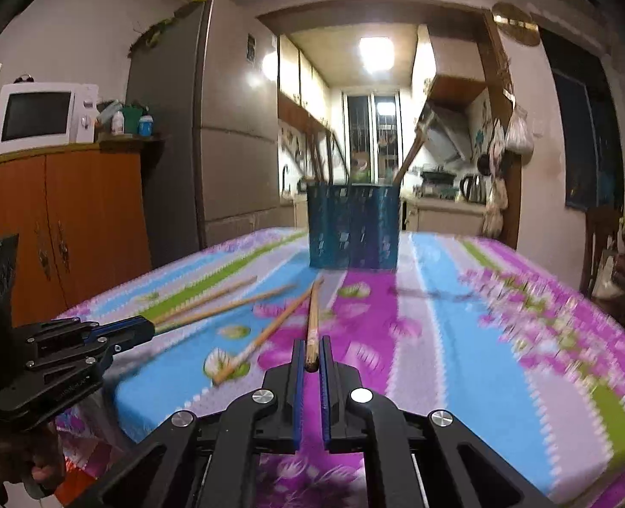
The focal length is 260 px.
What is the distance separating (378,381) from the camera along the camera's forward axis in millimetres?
163

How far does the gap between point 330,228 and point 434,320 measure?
0.217 metres

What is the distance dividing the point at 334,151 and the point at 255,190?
2.544 m

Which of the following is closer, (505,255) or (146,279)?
(146,279)

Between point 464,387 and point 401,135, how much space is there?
12.000 ft

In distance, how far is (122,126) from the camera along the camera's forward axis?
0.665 m

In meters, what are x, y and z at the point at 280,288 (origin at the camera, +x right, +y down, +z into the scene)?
(-0.043, 0.046, 0.347)

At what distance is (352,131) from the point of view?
11.018 feet

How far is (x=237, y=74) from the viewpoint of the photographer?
89.1 cm

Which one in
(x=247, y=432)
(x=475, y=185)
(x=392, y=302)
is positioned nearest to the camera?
(x=247, y=432)

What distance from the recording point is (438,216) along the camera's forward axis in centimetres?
148.8

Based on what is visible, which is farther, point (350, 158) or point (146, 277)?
point (350, 158)

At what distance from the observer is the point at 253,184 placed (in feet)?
3.660

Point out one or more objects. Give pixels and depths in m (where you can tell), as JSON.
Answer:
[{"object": "metal kettle", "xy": [471, 188], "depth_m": 1.504}, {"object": "orange wooden cabinet", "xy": [54, 223]}]

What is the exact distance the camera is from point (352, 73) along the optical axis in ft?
8.761

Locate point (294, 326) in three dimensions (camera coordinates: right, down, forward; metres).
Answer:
(-0.017, 0.069, 0.246)

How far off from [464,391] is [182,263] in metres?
0.526

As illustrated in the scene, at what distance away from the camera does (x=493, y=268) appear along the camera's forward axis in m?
0.395
